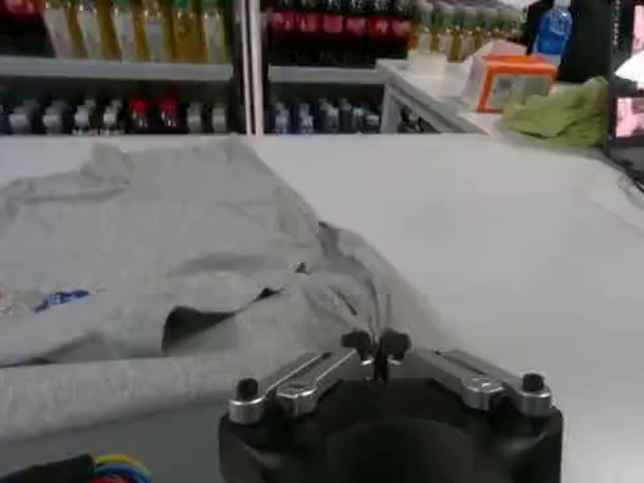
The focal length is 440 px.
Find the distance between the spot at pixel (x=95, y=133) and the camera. ~125.6 cm.
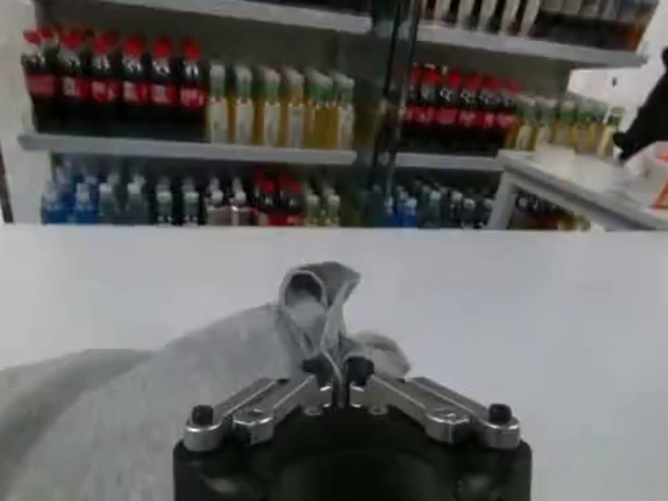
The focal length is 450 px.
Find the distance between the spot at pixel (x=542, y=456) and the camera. ~29.0 cm.
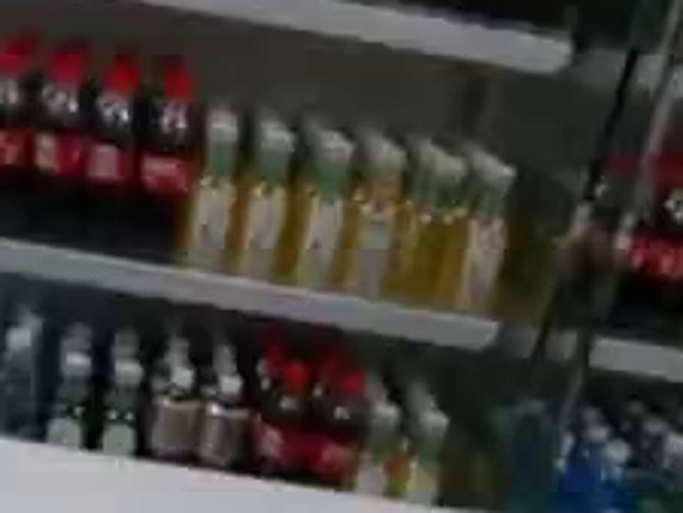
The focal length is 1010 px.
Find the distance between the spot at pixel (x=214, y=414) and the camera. ~134.7 cm.
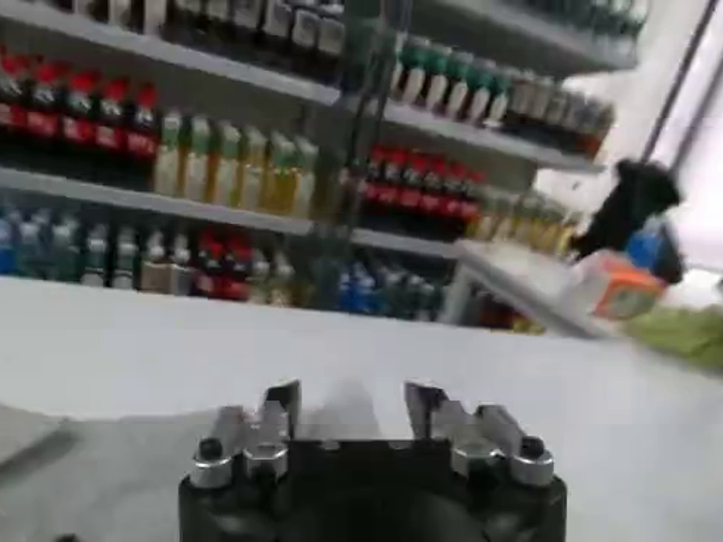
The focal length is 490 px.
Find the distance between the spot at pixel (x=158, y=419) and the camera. ~35.2 cm.
